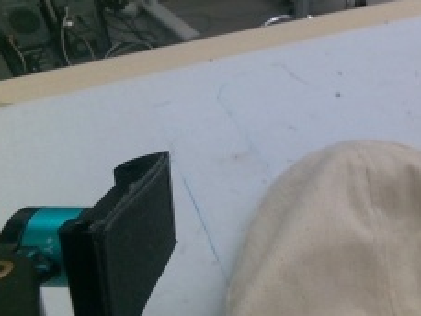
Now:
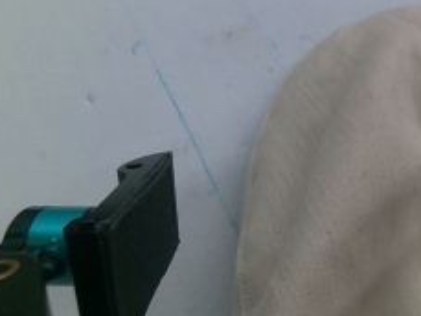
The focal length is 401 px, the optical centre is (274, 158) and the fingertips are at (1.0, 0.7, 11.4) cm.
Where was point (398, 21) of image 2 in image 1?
[343, 146]
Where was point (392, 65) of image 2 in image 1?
[333, 171]
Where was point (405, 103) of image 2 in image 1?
[341, 194]
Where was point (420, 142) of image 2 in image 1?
[349, 217]
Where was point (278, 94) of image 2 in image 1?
[266, 194]
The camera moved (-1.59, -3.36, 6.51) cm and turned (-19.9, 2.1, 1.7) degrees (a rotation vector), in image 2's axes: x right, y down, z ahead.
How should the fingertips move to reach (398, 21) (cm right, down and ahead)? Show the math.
In image 1: (343, 146)
Lens distortion: small
Without the rotation = (343, 146) rotated by (19.9, -2.1, -1.7) degrees = (330, -2)
Disparity in x = 330 − 398 = -68 px
Pixels from centre = 330 − 274 = 56 px
Depth = (focal length × move right − pixels from centre × move ahead) ÷ disparity = (401 × (-1.59) − 56 × 6.51) ÷ (-68) = (-637.59 − 364.56) ÷ (-68) = -1002.15 ÷ (-68) = 14.7 cm
Right of the camera = (x − centre x) × depth ÷ focal length = (398 − 274) × 14.7 ÷ 401 = 4.5 cm
Down from the camera = (y − centre y) × depth ÷ focal length = (21 − 158) × 14.7 ÷ 401 = -5.0 cm
From the fingertips = (right, down, depth) − fingertips = (4.5, -5.0, 14.7) − (1.0, 0.7, 11.4) = (3.5, -5.7, 3.3) cm
Is that point where the fingertips would close? no
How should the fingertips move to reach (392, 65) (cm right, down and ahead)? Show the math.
In image 1: (333, 171)
Lens distortion: small
Without the rotation = (333, 171) rotated by (19.9, -2.1, -1.7) degrees = (319, 26)
Disparity in x = 319 − 392 = -73 px
Pixels from centre = 319 − 274 = 45 px
Depth = (focal length × move right − pixels from centre × move ahead) ÷ disparity = (401 × (-1.59) − 45 × 6.51) ÷ (-73) = (-637.59 − 292.95) ÷ (-73) = -930.54 ÷ (-73) = 12.7 cm
Right of the camera = (x − centre x) × depth ÷ focal length = (392 − 274) × 12.7 ÷ 401 = 3.7 cm
Down from the camera = (y − centre y) × depth ÷ focal length = (65 − 158) × 12.7 ÷ 401 = -2.9 cm
From the fingertips = (right, down, depth) − fingertips = (3.7, -2.9, 12.7) − (1.0, 0.7, 11.4) = (2.7, -3.6, 1.3) cm
Is that point where the fingertips would close? no
